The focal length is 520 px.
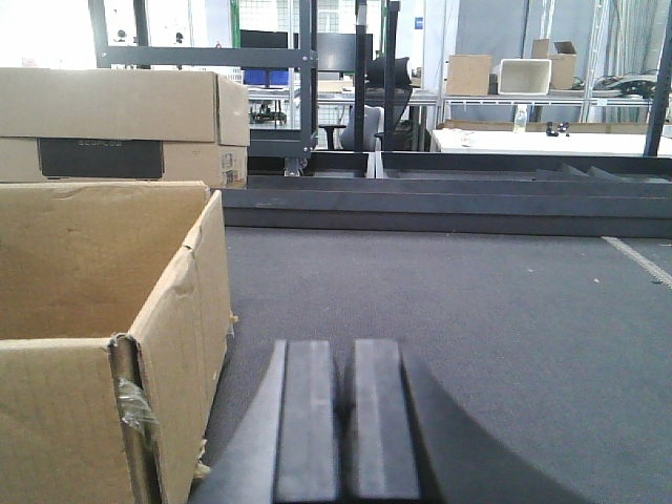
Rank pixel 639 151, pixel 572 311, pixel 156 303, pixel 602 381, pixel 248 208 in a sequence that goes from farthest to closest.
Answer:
pixel 639 151, pixel 248 208, pixel 572 311, pixel 602 381, pixel 156 303

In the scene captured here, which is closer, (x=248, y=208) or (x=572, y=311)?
(x=572, y=311)

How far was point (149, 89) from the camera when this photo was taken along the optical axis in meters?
0.970

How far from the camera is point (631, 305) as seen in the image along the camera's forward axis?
72.5 centimetres

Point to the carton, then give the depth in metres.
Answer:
[106,316], 0.586 metres

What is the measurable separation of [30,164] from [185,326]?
0.848 meters

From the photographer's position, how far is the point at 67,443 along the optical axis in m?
0.275

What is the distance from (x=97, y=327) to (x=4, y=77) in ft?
2.089

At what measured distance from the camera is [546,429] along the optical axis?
0.489 metres

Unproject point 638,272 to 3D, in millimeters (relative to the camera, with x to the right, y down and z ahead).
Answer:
(477, 60, 828)

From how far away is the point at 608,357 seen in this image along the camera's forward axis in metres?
0.601

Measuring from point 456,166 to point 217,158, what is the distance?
1101 millimetres

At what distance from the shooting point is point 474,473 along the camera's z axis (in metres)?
0.069

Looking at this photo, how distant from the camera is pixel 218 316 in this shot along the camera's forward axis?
525 mm

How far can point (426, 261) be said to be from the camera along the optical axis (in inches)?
34.13

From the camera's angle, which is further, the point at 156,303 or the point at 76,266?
the point at 76,266

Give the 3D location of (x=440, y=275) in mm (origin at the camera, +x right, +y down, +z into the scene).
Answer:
(163, 64, 814)

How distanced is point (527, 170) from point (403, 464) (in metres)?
1.945
